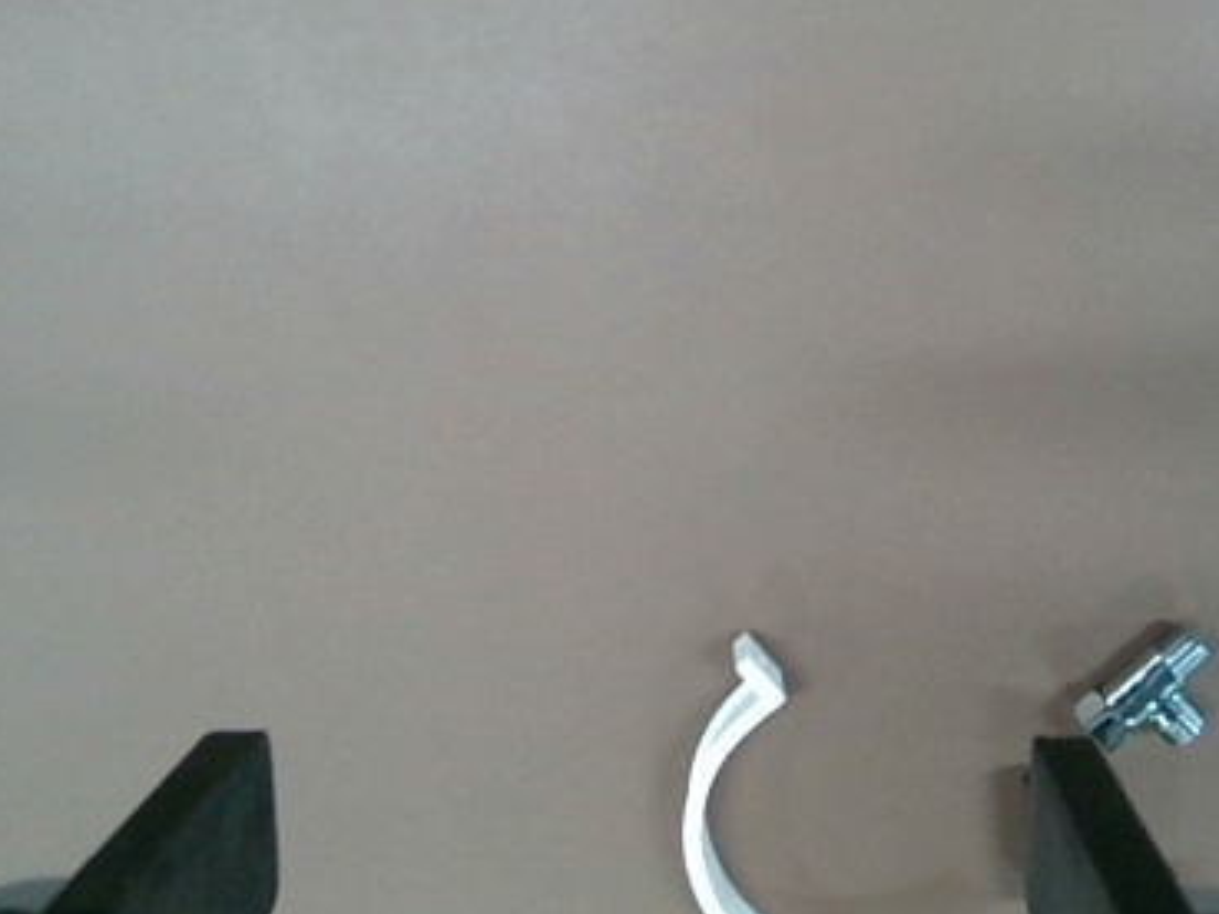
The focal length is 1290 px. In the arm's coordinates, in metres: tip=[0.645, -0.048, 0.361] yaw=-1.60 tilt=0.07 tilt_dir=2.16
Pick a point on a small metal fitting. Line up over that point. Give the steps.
Small metal fitting: pixel (1137, 693)
Spot straight below the gripper: (759, 361)
Gap right in the image: about 0.153 m
Gap up in the image: about -0.138 m
Image right, in the arm's axes = (cos(yaw), sin(yaw)) = (cos(-1.60), sin(-1.60)) = (-0.029, -1.000)
Image up, in the arm's axes = (-sin(yaw), cos(yaw)) = (1.000, -0.029)
Move = gap right * image right + gap up * image up = 0.153 * (-0.029, -1.000) + (-0.138) * (1.000, -0.029) = (-0.142, -0.149) m
Goal = tip + move = (0.645, -0.048) + (-0.142, -0.149) = (0.503, -0.197) m
Length of the move = sqrt((-0.142)^2 + (-0.149)^2) = 0.206 m
Already lined up (within 0.02 m)? 0.206 >= 0.02, so no
